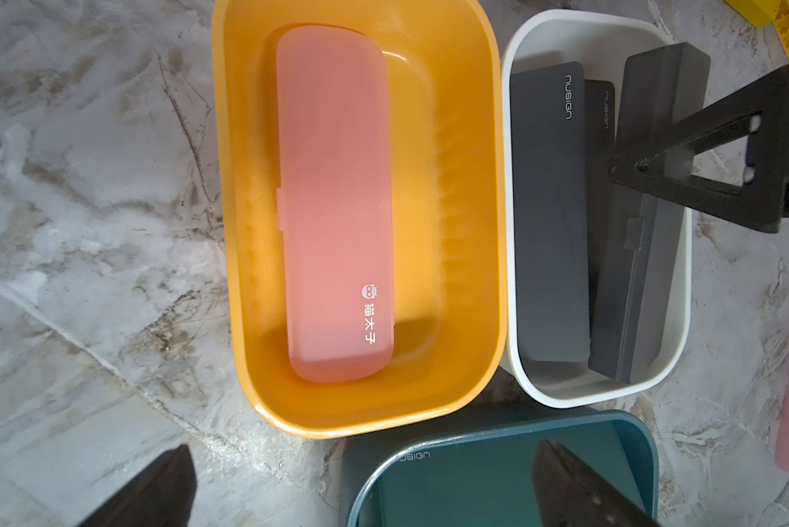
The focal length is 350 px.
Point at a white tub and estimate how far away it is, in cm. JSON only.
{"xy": [559, 36], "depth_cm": 24.0}
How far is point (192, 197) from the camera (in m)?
0.230
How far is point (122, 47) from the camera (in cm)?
21.5
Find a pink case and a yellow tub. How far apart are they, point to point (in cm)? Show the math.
Pink case: pixel (336, 226), depth ≈ 23.1 cm
Yellow tub: pixel (399, 1), depth ≈ 21.5 cm
Offset across the image ≈ 13.3 cm
Depth offset = 23.1 − 21.5 = 1.6 cm
Distance = √(offset across the image² + depth offset²) = √(13.3² + 1.6²) = 13.4 cm
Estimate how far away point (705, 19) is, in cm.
35.1
